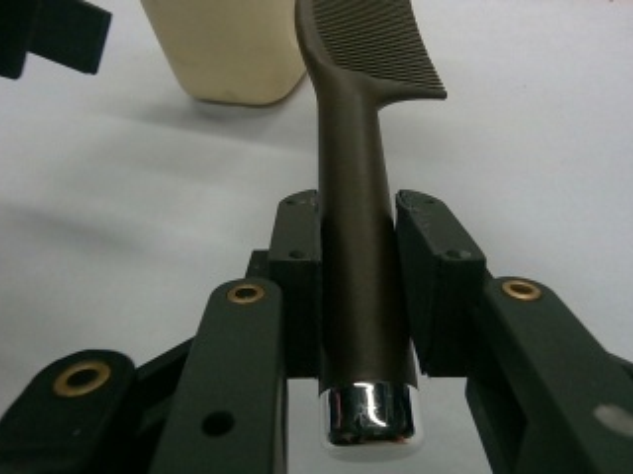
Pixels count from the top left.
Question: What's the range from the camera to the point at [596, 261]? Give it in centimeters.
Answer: 18 centimeters

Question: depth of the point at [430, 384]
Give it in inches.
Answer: 6 inches

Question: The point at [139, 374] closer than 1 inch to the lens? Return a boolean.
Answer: false

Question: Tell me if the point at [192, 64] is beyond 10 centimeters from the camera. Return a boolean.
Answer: true

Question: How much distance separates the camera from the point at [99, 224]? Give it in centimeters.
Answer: 23 centimeters

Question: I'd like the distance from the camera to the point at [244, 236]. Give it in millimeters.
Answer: 214 millimeters

